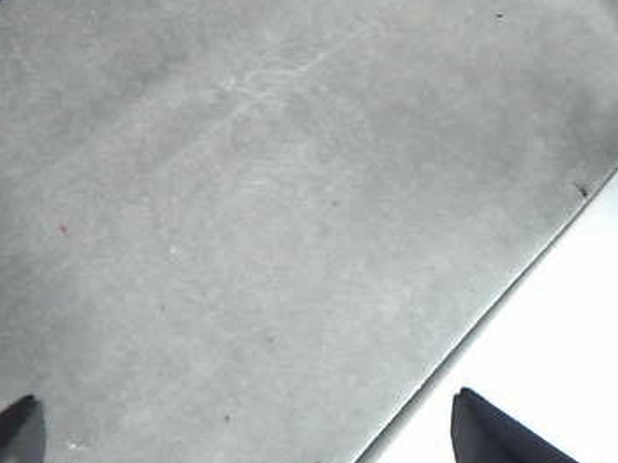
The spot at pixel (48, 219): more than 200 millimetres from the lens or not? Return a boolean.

true

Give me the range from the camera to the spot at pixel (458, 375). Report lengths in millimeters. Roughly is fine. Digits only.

368

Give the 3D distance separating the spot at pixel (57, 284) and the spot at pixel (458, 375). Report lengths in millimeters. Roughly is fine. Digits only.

183

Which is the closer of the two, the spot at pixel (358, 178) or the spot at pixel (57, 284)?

spot at pixel (57, 284)

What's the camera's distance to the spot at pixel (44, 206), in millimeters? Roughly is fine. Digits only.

299

